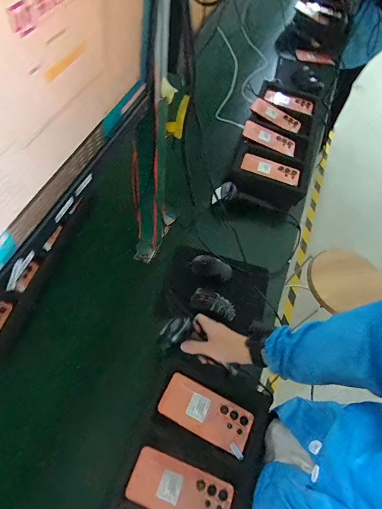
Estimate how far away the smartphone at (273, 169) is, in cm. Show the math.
Edges: (241, 160), (299, 179)
True size parallel to the image plane ≈ 18.0 cm
Size in pixels = √((299 - 241)² + (179 - 160)²) = 61 px
Focal length ≈ 320 px
Distance = focal length × true size / size in pixels = 320 × 18.0 / 61 = 94.4 cm
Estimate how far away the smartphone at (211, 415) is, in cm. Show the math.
Edges: (164, 390), (248, 438)
True size parallel to the image plane ≈ 18.1 cm
Size in pixels = √((248 - 164)² + (438 - 390)²) = 97 px
Distance = focal length × true size / size in pixels = 320 × 18.1 / 97 = 59.7 cm
